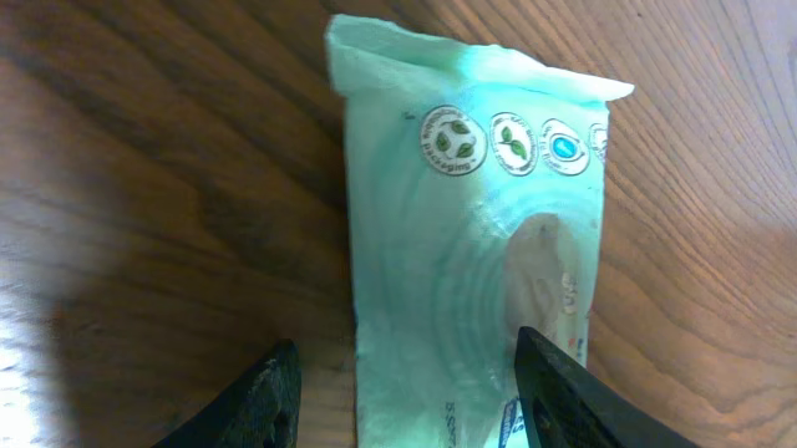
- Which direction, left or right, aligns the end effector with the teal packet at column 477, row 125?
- right
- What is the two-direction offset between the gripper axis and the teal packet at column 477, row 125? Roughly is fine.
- right 2 centimetres / up 5 centimetres
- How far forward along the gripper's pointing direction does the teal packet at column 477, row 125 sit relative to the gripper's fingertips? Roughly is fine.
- about 2 centimetres
